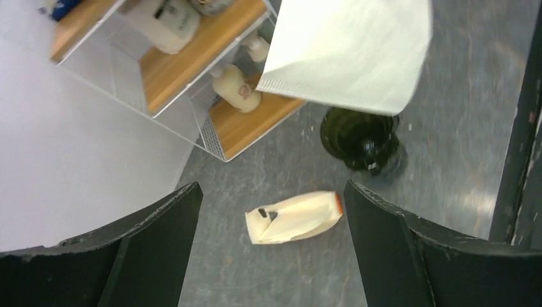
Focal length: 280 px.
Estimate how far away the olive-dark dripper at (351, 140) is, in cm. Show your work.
True size ≈ 11.7 cm
Endpoints: (321, 136), (399, 148)
Size in pixels = √((399 - 321)² + (148 - 136)²) = 79 px
Distance = focal length · true size / size in pixels = 280 · 11.7 / 79 = 41.5 cm
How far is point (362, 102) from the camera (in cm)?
18.5
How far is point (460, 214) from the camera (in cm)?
44.0
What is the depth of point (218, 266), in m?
0.622
